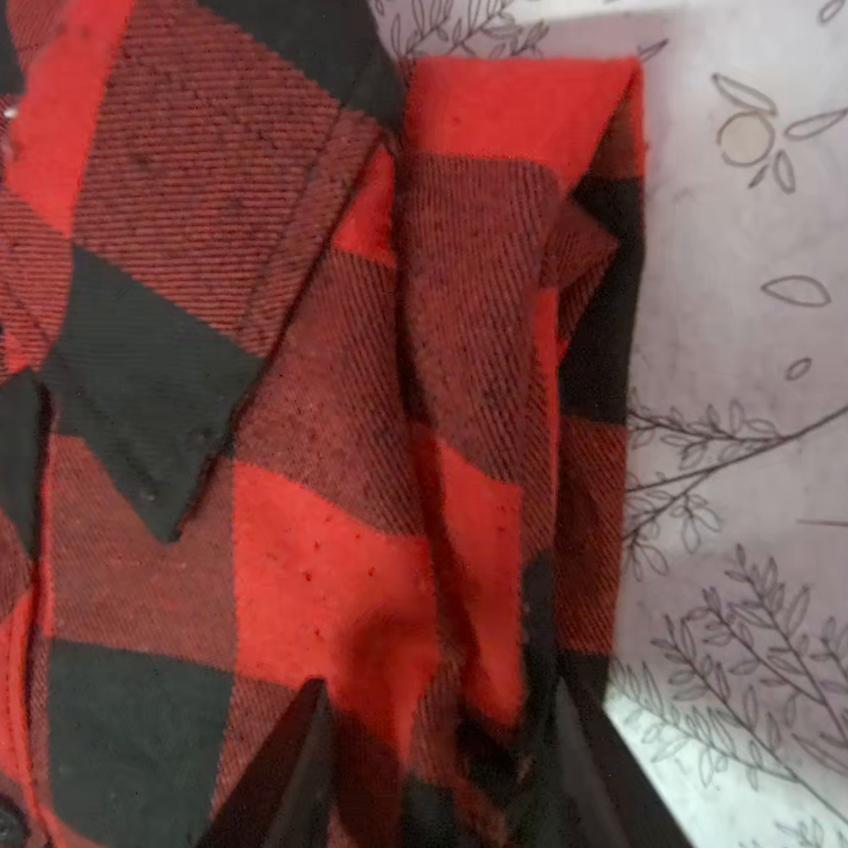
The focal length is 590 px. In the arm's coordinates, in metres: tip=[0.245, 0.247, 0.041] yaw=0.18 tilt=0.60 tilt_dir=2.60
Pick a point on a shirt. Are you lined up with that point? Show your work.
Shirt: at (199, 307)
Going straight down, the gripper lands at: (438, 716)
Offset right in the image: about -0.030 m
Offset up in the image: about 0.061 m
Image right, in the arm's axes = (cos(yaw), sin(yaw)) = (cos(0.18), sin(0.18)) = (0.984, 0.179)
Image up, in the arm's axes = (-sin(yaw), cos(yaw)) = (-0.179, 0.984)
Move = offset right * image right + offset up * image up = -0.030 * (0.984, 0.179) + 0.061 * (-0.179, 0.984) = (-0.040, 0.055) m
New position = tip + move = (0.245, 0.247) + (-0.040, 0.055) = (0.205, 0.302) m
Length of the move = sqrt((-0.040)^2 + 0.055^2) = 0.068 m
Lined up (within 0.02 m)? 0.068 >= 0.02, so no
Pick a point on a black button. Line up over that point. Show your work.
Black button: at (1, 816)
Going straight down, the gripper lands at: (438, 716)
Offset right in the image: about -0.095 m
Offset up in the image: about -0.039 m
Image right, in the arm's axes = (cos(yaw), sin(yaw)) = (cos(0.18), sin(0.18)) = (0.984, 0.179)
Image up, in the arm's axes = (-sin(yaw), cos(yaw)) = (-0.179, 0.984)
Move = offset right * image right + offset up * image up = -0.095 * (0.984, 0.179) + (-0.039) * (-0.179, 0.984) = (-0.086, -0.055) m
New position = tip + move = (0.245, 0.247) + (-0.086, -0.055) = (0.159, 0.192) m
Length of the move = sqrt((-0.086)^2 + (-0.055)^2) = 0.102 m
Lined up already (within 0.02 m)? 0.102 >= 0.02, so no
